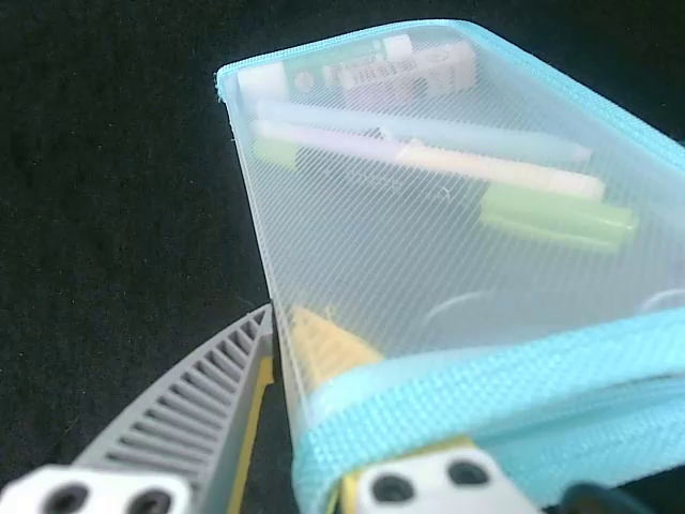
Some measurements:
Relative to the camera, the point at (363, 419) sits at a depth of 0.083 meters.
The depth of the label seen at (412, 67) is 0.225 meters.
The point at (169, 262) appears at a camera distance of 0.245 meters.
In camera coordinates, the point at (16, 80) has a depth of 0.252 meters.
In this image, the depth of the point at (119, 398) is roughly 0.245 meters.
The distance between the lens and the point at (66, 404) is 0.246 meters.
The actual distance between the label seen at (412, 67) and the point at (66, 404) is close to 0.236 meters.
